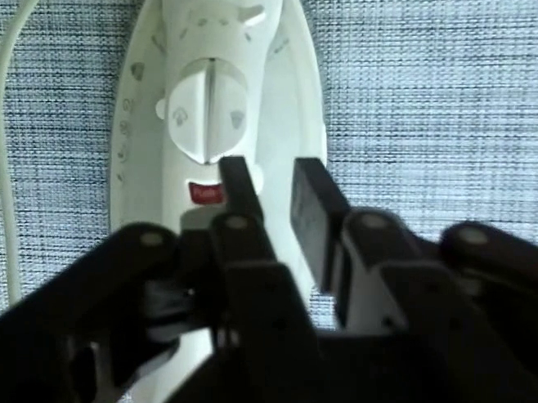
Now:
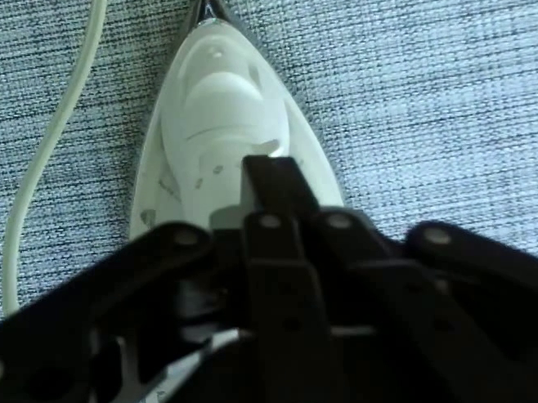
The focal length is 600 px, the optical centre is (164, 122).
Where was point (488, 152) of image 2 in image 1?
[469, 67]
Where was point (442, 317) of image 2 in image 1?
on the gripper
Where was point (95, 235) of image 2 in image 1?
[88, 85]
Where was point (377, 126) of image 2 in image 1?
[369, 25]
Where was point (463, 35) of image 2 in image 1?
out of view
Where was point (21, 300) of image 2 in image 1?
[13, 134]
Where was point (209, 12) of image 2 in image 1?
out of view
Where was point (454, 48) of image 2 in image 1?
out of view
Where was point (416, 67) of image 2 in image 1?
out of view
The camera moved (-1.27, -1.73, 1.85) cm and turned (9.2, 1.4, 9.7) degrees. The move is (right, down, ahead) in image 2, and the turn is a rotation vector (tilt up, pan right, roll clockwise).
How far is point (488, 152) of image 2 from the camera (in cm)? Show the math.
Same point in image 1: (469, 67)
Lens distortion: small
Corrected for the turn = (469, 67) rotated by (-9.2, -1.4, -9.7) degrees = (443, 115)
Disparity in x = 443 - 488 = -45 px
Pixels from centre = 443 - 164 = 279 px
Depth = (focal length · move right - pixels from centre · move ahead) / disparity = (600 · (-1.27) - 279 · 1.85) / (-45) = (-762 - 516.15) / (-45) = -1278.15 / (-45) = 28.4 cm
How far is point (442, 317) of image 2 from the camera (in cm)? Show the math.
Same point in image 1: it moves with the camera, so can't triangulate
Depth ≈ 9.0 cm
